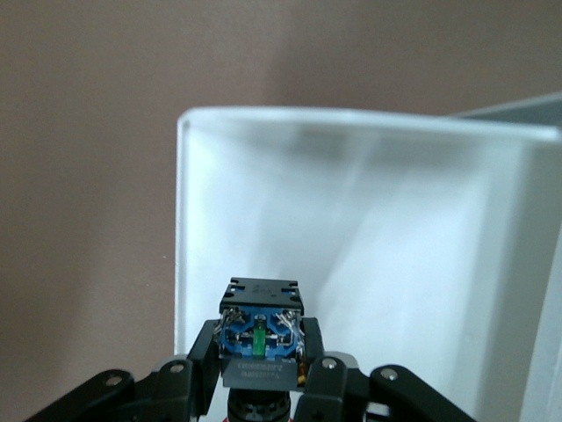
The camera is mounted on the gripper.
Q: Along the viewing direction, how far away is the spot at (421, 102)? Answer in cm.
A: 34.3 centimeters
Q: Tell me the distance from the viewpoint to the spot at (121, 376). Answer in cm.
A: 10.9 centimeters
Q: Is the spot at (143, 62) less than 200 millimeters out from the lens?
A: no
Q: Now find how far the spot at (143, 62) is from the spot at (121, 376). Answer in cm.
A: 29.0 centimeters
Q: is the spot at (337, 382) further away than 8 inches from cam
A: no
